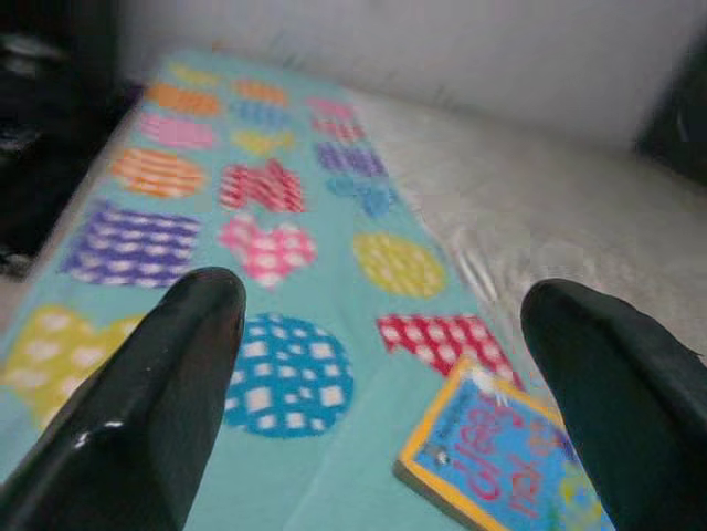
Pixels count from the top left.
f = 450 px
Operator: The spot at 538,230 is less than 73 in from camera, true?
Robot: Yes.
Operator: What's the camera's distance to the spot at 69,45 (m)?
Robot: I'd say 0.918 m.
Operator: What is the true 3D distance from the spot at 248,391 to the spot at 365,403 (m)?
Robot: 0.096 m or so.
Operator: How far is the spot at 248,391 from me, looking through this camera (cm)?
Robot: I'd say 35.8 cm.
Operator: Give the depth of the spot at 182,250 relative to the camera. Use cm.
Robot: About 48.8 cm.
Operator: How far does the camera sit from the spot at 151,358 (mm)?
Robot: Roughly 65 mm.
